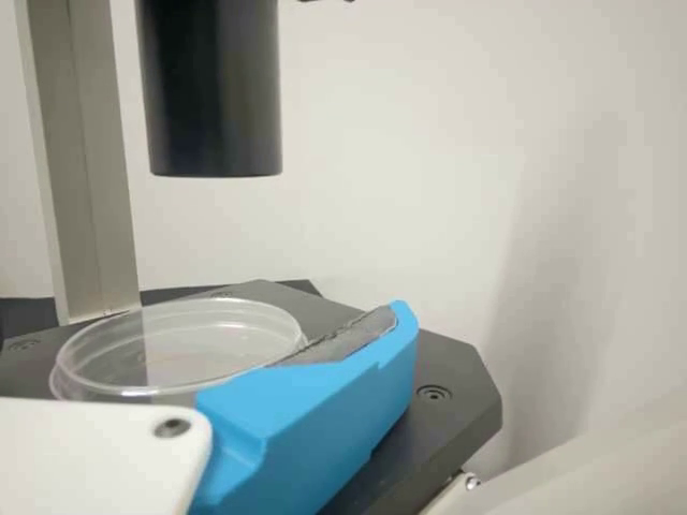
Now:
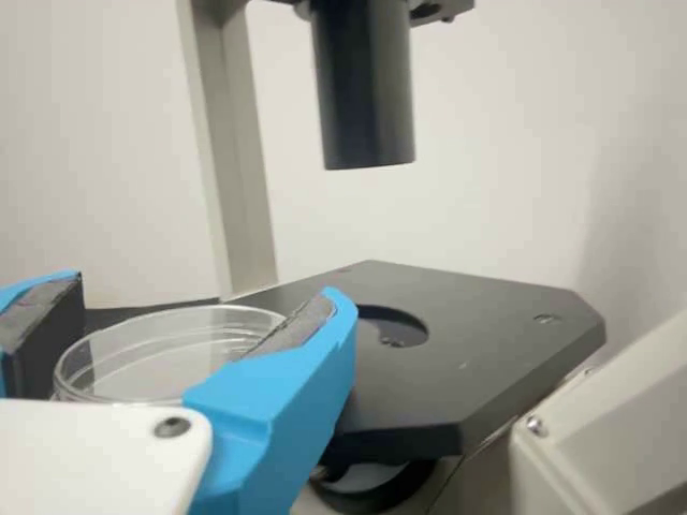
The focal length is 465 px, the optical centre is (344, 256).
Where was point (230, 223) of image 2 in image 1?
[63, 233]
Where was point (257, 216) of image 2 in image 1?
[104, 224]
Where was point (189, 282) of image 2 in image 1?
hidden
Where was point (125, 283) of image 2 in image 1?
[9, 276]
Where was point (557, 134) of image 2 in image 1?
[484, 141]
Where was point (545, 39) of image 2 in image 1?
[476, 35]
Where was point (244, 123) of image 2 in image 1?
[83, 105]
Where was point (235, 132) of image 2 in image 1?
[70, 115]
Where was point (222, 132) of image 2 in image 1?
[50, 114]
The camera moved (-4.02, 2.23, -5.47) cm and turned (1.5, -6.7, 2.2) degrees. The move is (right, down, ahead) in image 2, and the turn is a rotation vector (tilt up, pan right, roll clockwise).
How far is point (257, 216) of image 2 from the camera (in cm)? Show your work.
Same point in image 1: (104, 224)
Lens distortion: small
Without the rotation = (104, 224) rotated by (-1.5, 6.7, -2.2) degrees = (169, 245)
Parallax in x = 169 - 257 = -88 px
Pixels from centre = 169 - 344 = -175 px
Depth = (focal length · move right - pixels from centre · move ahead) / parallax = (465 · (-4.02) - (-175) · (-5.47)) / (-88) = (-1869.3 - 957.25) / (-88) = -2826.55 / (-88) = 32.1 cm
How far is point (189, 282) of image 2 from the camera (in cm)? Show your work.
Same point in image 1: hidden, so can't triangulate
Estimated depth ≈ 86.7 cm
